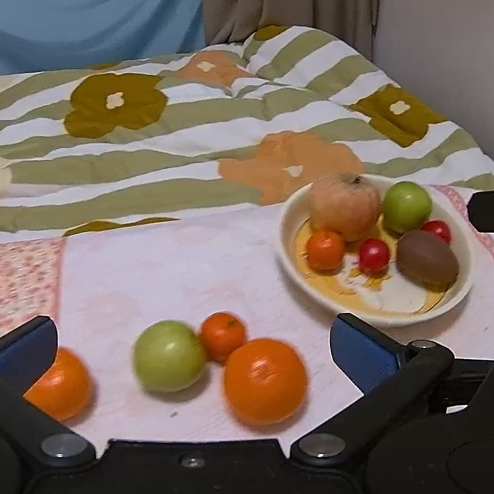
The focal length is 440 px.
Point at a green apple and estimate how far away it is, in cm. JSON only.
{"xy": [170, 360], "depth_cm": 29.7}
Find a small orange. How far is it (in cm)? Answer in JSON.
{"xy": [264, 375], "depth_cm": 27.6}
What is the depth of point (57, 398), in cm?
28.5
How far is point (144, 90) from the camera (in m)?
1.007
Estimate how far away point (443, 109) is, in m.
1.170
